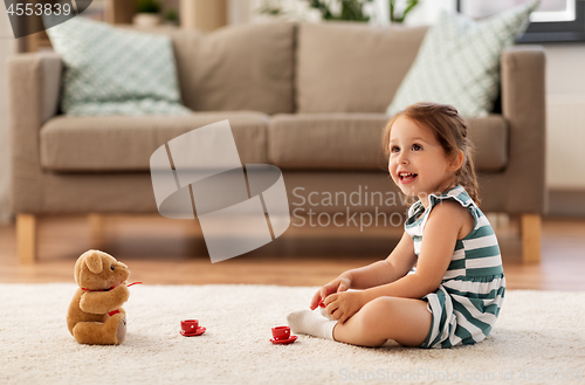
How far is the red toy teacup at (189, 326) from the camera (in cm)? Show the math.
Edge pixels: (180, 326), (198, 326)
True size ≈ 4.1 cm
Size in pixels = 198 − 180 = 18 px
Focal length ≈ 1360 px
Depth = focal length × true size ÷ size in pixels = 1360 × 4.1 ÷ 18 = 309.8 cm
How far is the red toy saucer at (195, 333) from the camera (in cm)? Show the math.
Edge pixels: (180, 334), (206, 328)
True size ≈ 6.0 cm
Size in pixels = √((206 − 180)² + (334 − 328)²) = 27 px
Depth = focal length × true size ÷ size in pixels = 1360 × 6.0 ÷ 27 = 302.2 cm
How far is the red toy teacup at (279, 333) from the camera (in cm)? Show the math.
Edge pixels: (271, 332), (290, 332)
True size ≈ 4.2 cm
Size in pixels = 290 − 271 = 19 px
Depth = focal length × true size ÷ size in pixels = 1360 × 4.2 ÷ 19 = 300.6 cm
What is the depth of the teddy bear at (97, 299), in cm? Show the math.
Edge pixels: (102, 251), (94, 344)
True size ≈ 20.7 cm
Size in pixels = √((102 − 94)² + (344 − 251)²) = 93 px
Depth = focal length × true size ÷ size in pixels = 1360 × 20.7 ÷ 93 = 302.7 cm
